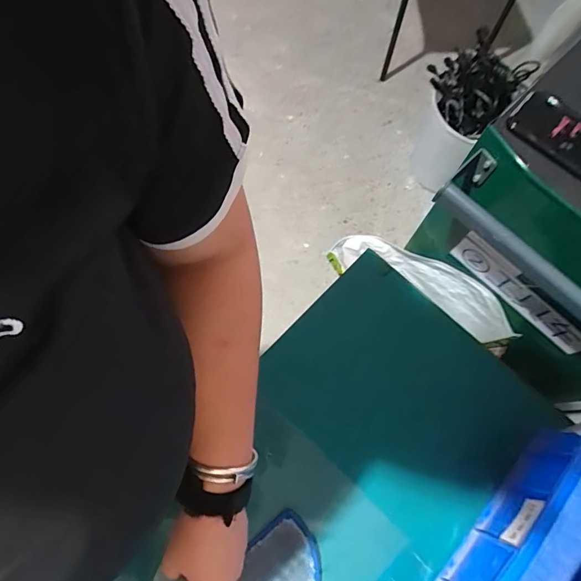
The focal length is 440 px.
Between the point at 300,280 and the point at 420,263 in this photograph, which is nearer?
the point at 420,263

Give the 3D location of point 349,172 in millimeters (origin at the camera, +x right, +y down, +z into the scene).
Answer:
(203, -401, 1497)

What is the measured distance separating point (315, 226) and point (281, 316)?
0.321 meters

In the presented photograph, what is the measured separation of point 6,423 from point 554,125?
2.220 ft

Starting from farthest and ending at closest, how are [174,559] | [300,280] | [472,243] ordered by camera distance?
[300,280], [472,243], [174,559]

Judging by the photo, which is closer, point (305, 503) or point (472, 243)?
point (305, 503)

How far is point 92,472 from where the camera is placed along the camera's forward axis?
16.2 cm

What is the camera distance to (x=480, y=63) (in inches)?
48.62

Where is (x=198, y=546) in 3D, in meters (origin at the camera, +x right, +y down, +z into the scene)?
(-0.078, 0.219, 0.375)

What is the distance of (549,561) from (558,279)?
346mm

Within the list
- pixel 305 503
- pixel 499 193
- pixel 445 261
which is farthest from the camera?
pixel 445 261

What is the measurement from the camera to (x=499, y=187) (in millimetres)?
625

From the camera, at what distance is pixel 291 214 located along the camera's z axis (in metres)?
1.481

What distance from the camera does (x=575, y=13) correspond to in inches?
52.92

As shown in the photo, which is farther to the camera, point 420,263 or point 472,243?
point 420,263

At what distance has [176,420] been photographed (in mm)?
212

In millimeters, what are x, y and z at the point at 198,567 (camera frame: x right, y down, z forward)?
(-78, 236, 372)

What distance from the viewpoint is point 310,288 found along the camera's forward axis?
1402 mm

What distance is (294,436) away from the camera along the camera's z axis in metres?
0.589

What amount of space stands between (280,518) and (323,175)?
120.8 cm

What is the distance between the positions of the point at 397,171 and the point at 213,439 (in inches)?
51.83

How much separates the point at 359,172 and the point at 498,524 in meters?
1.169

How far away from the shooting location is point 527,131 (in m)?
0.571
